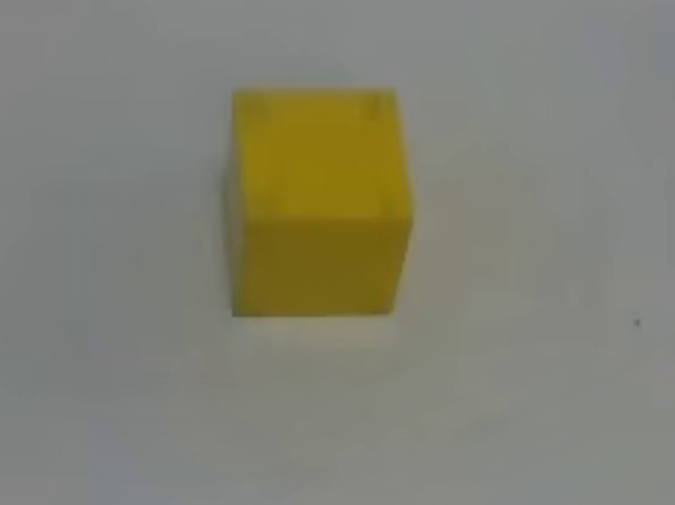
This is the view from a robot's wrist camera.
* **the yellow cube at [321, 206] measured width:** 4 centimeters
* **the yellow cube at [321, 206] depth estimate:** 41 centimeters
